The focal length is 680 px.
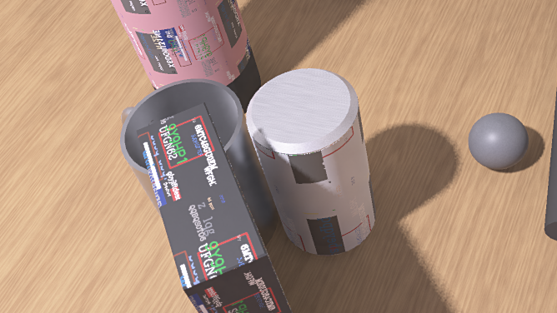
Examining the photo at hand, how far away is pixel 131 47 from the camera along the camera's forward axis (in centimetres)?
64.9

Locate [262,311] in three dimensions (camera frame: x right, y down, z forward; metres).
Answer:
(-0.008, 0.073, 0.320)

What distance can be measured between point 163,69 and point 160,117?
7.0 centimetres

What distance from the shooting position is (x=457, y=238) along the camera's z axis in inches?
18.03

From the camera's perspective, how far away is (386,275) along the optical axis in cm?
45.1

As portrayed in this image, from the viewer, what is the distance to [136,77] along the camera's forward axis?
0.622m

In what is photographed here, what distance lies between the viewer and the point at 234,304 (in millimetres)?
307

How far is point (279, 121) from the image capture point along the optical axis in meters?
0.388

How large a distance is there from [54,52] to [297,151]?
1.276 ft

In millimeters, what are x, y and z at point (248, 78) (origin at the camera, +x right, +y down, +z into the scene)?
(-25, -63, 550)

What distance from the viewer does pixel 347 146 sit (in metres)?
0.387

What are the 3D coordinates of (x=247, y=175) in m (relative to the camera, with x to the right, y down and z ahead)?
(-0.020, 0.012, 0.427)

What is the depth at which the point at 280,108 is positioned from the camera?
394 mm

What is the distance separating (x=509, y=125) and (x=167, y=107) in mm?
228

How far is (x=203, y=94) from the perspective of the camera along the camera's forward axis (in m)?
0.448
